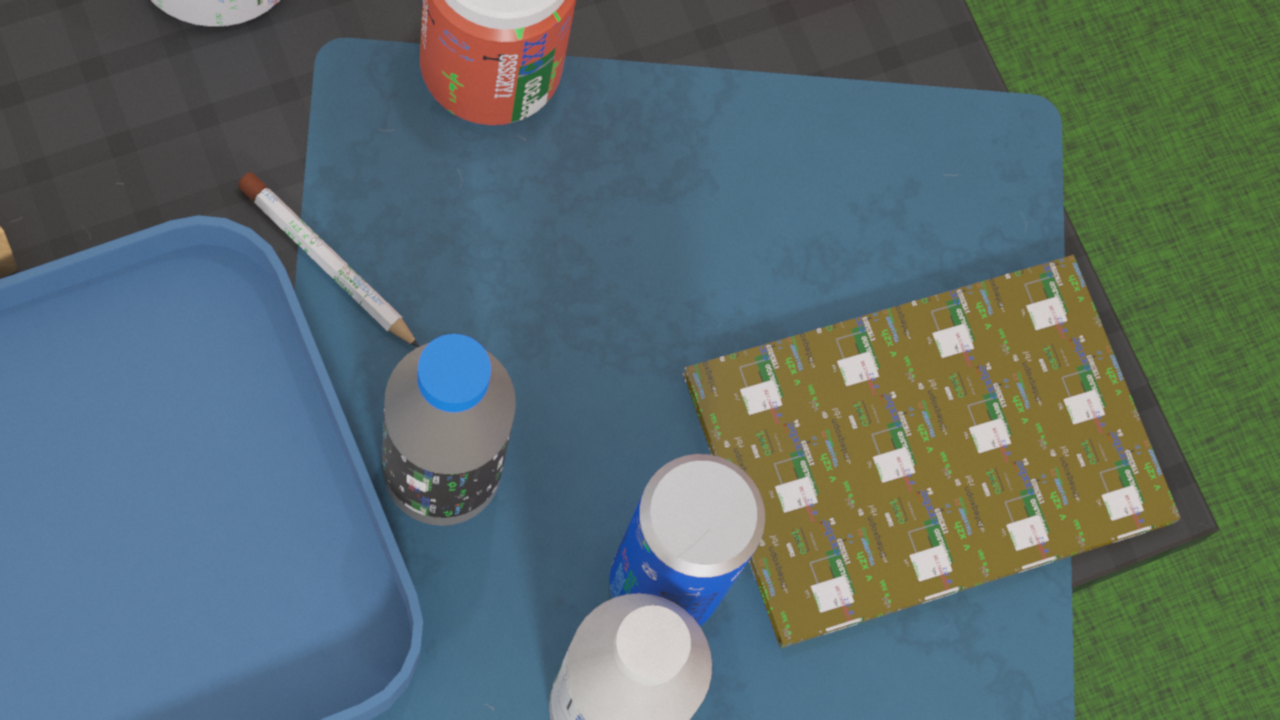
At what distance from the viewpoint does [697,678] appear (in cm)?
98.1

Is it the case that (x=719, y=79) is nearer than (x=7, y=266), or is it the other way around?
(x=7, y=266)

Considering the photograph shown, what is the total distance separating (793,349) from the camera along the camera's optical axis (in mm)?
1147

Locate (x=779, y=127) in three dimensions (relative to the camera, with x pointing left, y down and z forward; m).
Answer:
(-0.070, -0.117, 1.193)

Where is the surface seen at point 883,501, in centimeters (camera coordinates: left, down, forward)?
(-11.6, 6.8, 112.8)

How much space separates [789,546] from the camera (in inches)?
43.93

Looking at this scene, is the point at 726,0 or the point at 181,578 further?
the point at 726,0

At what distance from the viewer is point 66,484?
109.2cm

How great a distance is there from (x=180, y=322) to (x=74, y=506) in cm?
10.1

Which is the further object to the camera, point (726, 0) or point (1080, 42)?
point (1080, 42)

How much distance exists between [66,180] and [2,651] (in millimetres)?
231

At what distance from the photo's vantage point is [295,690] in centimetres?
107.5

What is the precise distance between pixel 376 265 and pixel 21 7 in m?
0.22

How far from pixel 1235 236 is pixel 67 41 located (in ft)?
3.84

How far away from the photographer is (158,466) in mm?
1100

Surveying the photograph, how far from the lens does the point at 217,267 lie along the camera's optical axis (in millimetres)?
1133

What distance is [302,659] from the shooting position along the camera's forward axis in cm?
108.0
